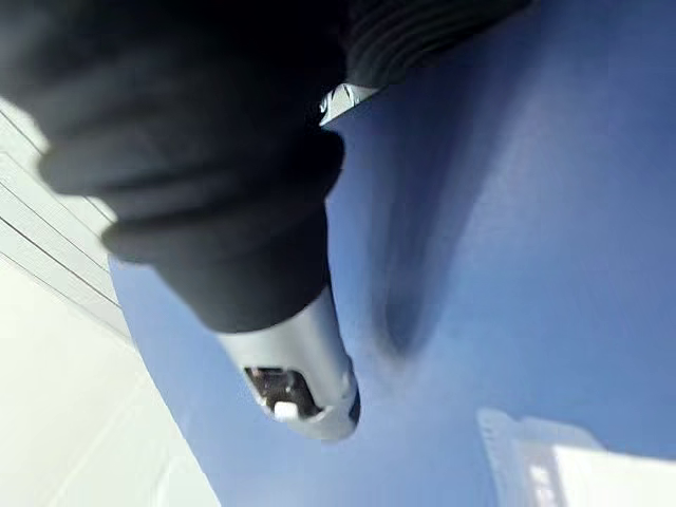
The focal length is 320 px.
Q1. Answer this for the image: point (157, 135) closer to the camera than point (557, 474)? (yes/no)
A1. yes

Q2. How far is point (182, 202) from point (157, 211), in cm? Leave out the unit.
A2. 0.6

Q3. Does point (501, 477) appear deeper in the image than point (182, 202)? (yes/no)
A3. yes

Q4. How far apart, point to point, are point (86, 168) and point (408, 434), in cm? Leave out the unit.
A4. 17.9

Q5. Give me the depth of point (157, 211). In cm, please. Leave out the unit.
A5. 7.8

